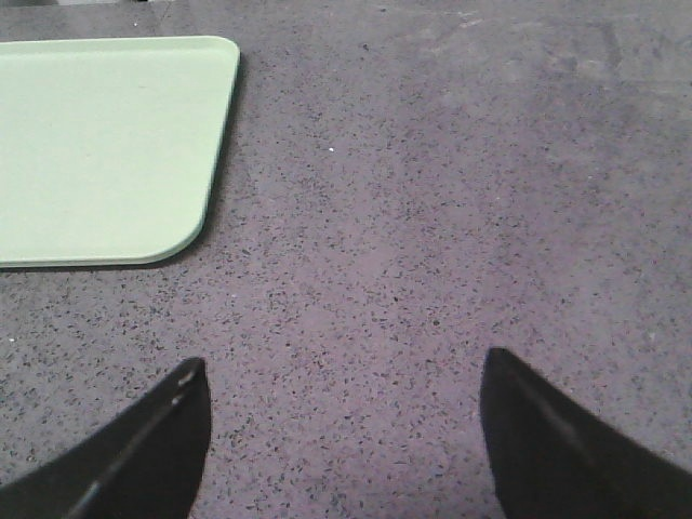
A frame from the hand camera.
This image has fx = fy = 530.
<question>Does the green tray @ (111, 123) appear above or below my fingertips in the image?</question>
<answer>Above.</answer>
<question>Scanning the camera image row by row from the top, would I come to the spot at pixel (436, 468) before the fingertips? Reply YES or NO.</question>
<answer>NO.</answer>
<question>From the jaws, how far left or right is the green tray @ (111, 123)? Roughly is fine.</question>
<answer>Left: 19 centimetres.</answer>
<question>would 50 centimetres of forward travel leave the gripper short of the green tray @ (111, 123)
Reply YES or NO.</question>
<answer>NO.</answer>
